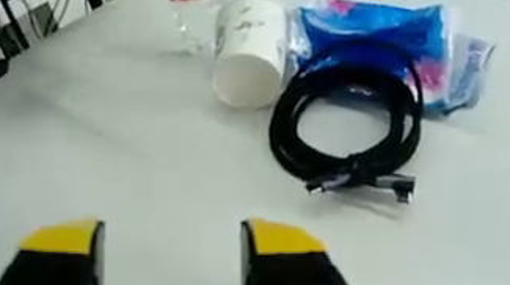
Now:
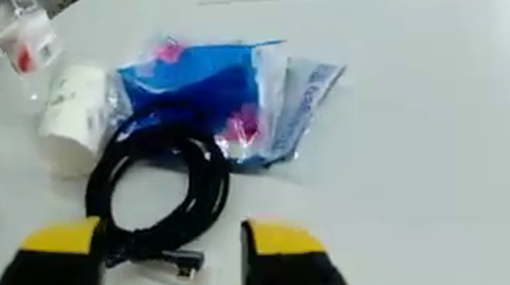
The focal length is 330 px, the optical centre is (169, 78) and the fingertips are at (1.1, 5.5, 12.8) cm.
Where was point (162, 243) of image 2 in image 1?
[376, 169]
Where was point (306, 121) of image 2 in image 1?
[478, 79]
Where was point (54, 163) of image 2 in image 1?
[229, 91]
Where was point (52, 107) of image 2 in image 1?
[237, 31]
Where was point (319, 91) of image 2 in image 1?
[481, 58]
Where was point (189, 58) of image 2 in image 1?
[362, 12]
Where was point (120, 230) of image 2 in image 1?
[325, 156]
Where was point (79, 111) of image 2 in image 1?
[270, 38]
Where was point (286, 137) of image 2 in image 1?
[461, 90]
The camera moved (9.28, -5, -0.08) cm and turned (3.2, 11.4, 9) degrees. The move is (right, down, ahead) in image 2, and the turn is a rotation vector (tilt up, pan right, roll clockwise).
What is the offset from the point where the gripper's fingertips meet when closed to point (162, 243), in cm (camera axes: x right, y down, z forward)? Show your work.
Same point in image 1: (376, 169)
Lens distortion: too large to triangulate
Depth ≈ 16.8 cm
Right of the camera ≈ -0.4 cm
Down from the camera ≈ 9.2 cm
From the fingertips = (right, down, depth) - fingertips = (-0.4, 9.2, 16.8) - (1.1, 5.5, 12.8) = (-1.5, 3.7, 4.0) cm
Would closing now pinch that exact spot? no
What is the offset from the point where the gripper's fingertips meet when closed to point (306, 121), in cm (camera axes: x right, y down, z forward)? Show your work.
Same point in image 1: (478, 79)
Lens distortion: too large to triangulate
Depth ≈ 19.8 cm
Right of the camera ≈ 8.9 cm
Down from the camera ≈ 2.8 cm
From the fingertips = (right, down, depth) - fingertips = (8.9, 2.8, 19.8) - (1.1, 5.5, 12.8) = (7.8, -2.7, 7.0) cm
Would closing now pinch that exact spot? no
